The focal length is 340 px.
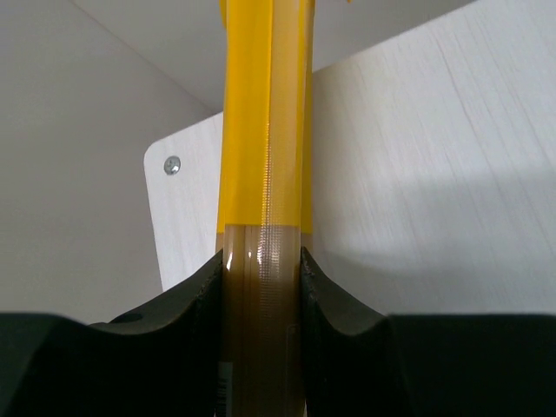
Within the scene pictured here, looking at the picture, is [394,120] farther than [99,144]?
No

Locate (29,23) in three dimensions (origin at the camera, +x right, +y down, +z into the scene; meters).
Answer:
(-0.224, -0.170, 0.306)

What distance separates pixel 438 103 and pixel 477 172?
0.122 ft

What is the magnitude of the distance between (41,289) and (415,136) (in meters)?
0.321

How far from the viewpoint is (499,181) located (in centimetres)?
14.4

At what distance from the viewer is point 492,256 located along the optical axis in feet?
0.460

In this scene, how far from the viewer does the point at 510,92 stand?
14.8 cm

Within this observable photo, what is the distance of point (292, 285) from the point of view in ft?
0.372

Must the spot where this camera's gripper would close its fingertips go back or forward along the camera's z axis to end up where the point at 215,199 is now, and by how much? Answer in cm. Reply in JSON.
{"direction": "forward", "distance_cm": 4.4}

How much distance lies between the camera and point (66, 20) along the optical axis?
0.341 metres

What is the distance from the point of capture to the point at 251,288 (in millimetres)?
112

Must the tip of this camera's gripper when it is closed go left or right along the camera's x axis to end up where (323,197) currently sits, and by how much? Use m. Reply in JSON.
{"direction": "right", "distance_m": 0.029}

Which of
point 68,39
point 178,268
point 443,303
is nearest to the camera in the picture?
point 443,303

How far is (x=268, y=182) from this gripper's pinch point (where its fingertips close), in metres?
0.039

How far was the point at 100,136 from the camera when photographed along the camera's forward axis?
1.211 ft

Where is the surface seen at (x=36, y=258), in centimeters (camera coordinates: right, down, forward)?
(-21.0, 4.1, 29.3)

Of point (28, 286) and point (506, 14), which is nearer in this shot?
point (506, 14)

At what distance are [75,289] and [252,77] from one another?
0.981ft

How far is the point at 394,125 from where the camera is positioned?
0.164 metres

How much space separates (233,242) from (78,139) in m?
0.304

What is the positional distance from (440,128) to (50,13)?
0.372 metres

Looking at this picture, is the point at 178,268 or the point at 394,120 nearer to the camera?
the point at 394,120

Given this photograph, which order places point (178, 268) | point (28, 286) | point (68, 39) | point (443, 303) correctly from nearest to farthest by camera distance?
point (443, 303) → point (178, 268) → point (28, 286) → point (68, 39)

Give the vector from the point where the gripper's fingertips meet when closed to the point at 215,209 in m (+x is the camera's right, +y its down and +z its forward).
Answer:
(-0.029, -0.018, 0.042)

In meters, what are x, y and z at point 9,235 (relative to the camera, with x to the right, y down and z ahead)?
(-0.218, 0.020, 0.275)

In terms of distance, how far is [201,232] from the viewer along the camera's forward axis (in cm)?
19.2
